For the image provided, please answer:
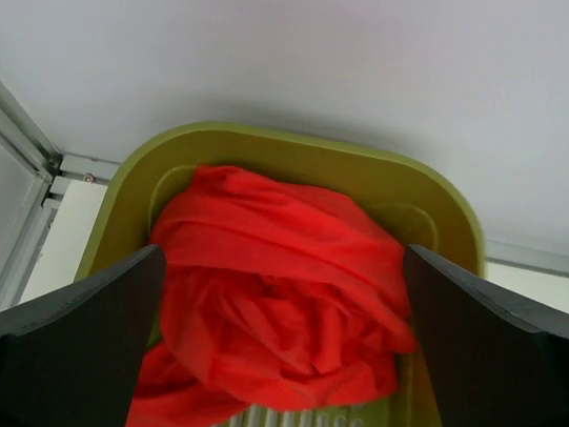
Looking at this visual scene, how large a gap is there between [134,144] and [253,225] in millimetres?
200

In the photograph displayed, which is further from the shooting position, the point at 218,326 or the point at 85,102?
the point at 85,102

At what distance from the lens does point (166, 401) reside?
0.340 meters

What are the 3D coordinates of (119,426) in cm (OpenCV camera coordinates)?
(-4.6, 5.9, 11.4)

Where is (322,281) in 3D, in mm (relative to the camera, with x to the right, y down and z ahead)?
(30, 53, 323)

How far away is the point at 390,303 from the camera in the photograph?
1.155 feet

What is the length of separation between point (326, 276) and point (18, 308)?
0.827 feet

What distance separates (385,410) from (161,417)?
20.3 centimetres

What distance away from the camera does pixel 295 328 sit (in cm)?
32.8

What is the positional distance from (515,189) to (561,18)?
0.649 feet

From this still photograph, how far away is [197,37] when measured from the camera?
0.922 feet

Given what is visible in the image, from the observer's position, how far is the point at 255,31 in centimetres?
26.6

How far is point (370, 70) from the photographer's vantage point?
0.920 feet

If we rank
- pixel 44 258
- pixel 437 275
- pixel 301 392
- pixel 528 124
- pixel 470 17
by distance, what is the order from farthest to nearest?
pixel 44 258
pixel 301 392
pixel 528 124
pixel 470 17
pixel 437 275

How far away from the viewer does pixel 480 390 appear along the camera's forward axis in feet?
0.307

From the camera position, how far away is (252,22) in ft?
0.854

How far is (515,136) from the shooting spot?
0.314 metres

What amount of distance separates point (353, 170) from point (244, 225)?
0.101 m

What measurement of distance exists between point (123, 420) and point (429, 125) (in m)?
0.290

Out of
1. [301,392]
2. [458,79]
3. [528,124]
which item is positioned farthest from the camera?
[301,392]

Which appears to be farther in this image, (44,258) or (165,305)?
(44,258)

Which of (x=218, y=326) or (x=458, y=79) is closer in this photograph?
(x=458, y=79)

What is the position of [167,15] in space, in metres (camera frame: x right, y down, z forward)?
(-0.076, -0.130, 0.267)
